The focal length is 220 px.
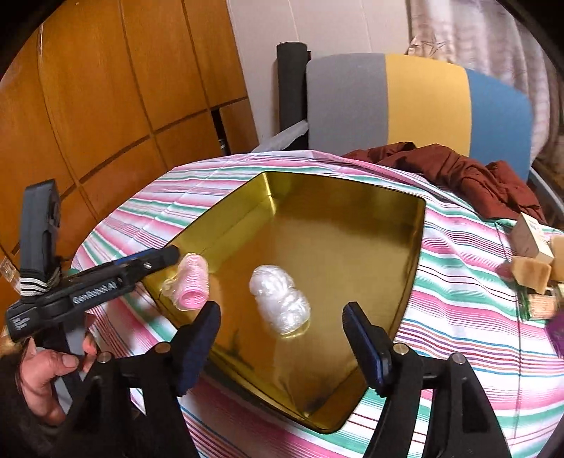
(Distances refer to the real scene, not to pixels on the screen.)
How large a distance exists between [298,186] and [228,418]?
0.332 m

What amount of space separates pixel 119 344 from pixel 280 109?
3.948 ft

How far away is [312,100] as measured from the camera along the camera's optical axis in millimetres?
826

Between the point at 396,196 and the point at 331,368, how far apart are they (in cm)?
22.1

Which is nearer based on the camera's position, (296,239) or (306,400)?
(306,400)

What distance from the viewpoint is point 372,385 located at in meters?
0.066

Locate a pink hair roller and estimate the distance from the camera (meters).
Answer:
(192, 282), 0.218 meters

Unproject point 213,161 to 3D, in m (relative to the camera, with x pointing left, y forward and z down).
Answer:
(0.217, 0.635, -0.270)

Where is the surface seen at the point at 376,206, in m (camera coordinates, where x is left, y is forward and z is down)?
(-0.135, 0.282, -0.056)

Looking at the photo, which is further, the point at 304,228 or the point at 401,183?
the point at 401,183

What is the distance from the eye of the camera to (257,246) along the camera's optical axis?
29.9 centimetres

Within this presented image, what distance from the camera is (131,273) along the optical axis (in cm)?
12.1

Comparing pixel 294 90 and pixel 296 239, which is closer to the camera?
pixel 296 239

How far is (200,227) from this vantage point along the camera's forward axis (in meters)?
0.296

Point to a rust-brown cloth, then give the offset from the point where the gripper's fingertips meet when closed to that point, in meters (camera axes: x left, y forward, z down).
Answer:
(458,173), offset (-0.324, 0.150, -0.170)

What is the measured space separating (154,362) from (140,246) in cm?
38.3

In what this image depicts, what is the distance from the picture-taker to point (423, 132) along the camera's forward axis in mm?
649

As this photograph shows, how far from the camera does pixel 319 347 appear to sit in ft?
0.595

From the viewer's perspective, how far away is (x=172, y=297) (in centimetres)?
22.2

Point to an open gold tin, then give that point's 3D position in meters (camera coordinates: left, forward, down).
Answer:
[335, 229], at (-0.076, 0.295, -0.023)

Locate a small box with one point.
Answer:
(529,233)
